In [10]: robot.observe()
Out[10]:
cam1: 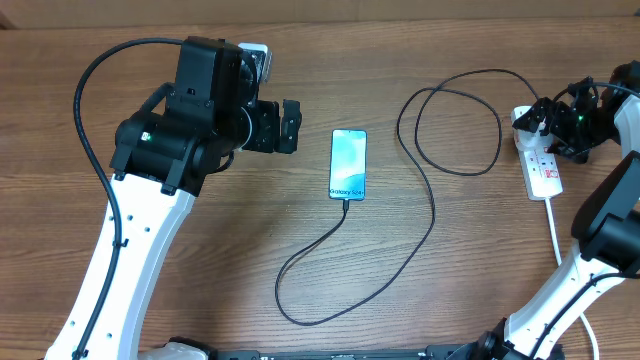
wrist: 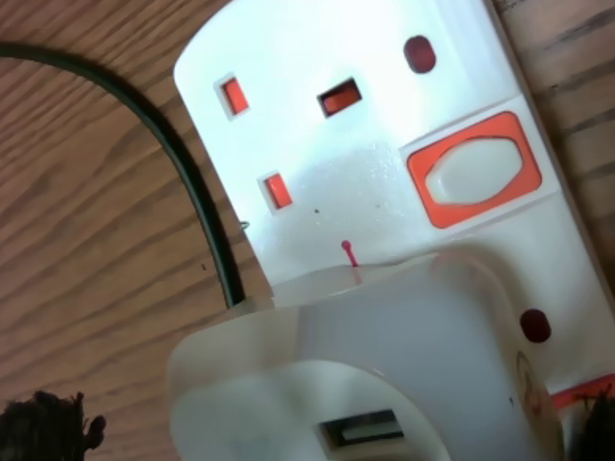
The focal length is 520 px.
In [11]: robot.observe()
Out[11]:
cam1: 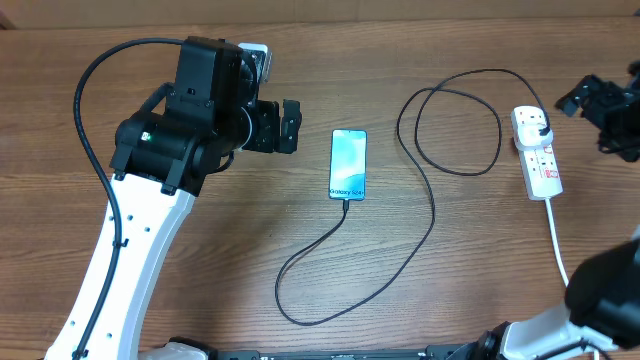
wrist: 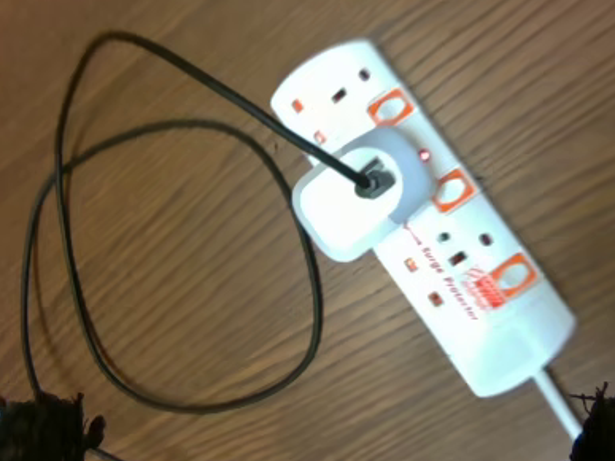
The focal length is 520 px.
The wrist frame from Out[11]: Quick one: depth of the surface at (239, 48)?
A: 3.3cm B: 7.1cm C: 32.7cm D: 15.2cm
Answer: C
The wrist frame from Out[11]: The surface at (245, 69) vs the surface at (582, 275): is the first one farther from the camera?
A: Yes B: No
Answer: A
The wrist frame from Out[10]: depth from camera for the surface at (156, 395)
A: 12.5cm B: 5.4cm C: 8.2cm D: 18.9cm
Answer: D
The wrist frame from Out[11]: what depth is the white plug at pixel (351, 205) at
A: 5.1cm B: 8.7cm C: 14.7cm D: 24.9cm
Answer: D
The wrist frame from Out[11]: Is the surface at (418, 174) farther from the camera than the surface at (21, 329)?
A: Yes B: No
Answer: B
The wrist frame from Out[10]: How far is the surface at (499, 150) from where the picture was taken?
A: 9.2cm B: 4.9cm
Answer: A
